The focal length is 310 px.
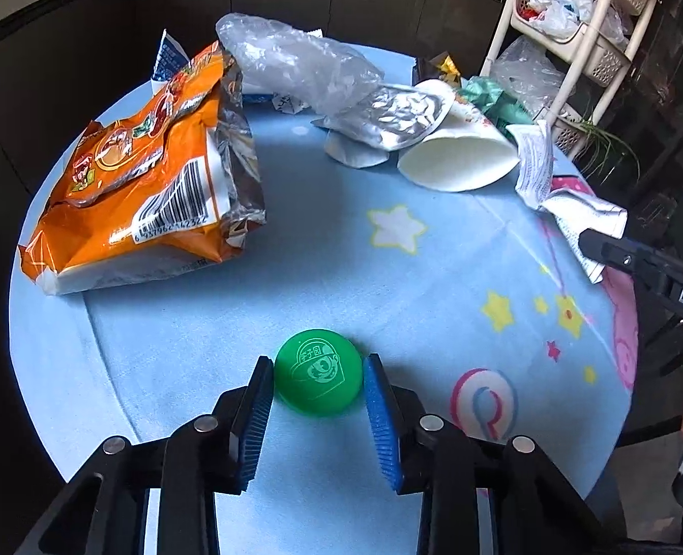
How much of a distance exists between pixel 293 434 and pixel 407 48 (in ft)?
3.883

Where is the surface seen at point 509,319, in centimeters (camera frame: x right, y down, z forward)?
(9.9, 2.4, 16.3)

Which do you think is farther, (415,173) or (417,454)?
(415,173)

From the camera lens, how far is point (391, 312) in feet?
0.506

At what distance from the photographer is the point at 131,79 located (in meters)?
0.637

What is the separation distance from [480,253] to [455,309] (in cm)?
4.8

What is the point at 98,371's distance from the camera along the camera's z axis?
11.0 centimetres

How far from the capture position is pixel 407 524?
0.331 feet

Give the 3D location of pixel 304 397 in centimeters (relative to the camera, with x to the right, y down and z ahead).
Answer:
(-1.4, 4.8, 11.7)

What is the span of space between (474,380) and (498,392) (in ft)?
0.054

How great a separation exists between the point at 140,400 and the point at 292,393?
0.230 ft

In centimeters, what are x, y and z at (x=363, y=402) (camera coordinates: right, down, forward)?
(1.0, 5.4, 12.8)

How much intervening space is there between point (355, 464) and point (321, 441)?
18 mm

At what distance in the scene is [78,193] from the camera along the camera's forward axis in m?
0.146

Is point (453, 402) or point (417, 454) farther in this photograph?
point (453, 402)

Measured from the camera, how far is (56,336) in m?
0.112

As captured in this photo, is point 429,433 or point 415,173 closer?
point 429,433

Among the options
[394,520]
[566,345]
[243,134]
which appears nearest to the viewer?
[394,520]

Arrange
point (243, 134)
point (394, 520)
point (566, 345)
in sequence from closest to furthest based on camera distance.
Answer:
point (394, 520)
point (243, 134)
point (566, 345)

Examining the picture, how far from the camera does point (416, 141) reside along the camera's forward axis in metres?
0.174

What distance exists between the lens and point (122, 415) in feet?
0.339

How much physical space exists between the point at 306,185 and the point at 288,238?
0.144 ft

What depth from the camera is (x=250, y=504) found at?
97 millimetres
